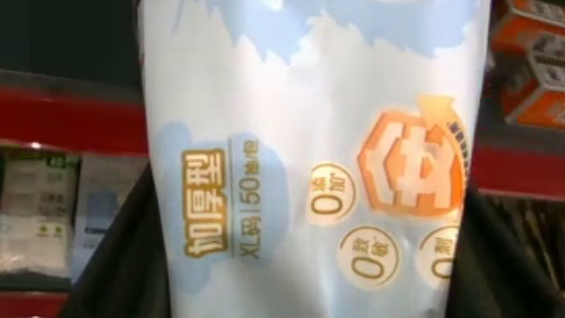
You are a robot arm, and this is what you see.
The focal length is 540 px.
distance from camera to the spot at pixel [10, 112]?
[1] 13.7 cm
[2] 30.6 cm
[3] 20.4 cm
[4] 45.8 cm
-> [2] 30.6 cm
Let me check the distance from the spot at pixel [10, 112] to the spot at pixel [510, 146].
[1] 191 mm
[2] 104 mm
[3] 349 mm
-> [3] 349 mm
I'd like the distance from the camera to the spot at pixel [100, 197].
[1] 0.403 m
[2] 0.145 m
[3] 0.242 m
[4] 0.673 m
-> [4] 0.673 m
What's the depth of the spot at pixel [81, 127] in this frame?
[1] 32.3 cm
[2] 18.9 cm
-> [1] 32.3 cm
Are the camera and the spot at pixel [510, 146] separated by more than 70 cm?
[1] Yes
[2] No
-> [2] No
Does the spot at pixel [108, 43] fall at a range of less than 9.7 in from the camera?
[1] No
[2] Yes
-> [1] No
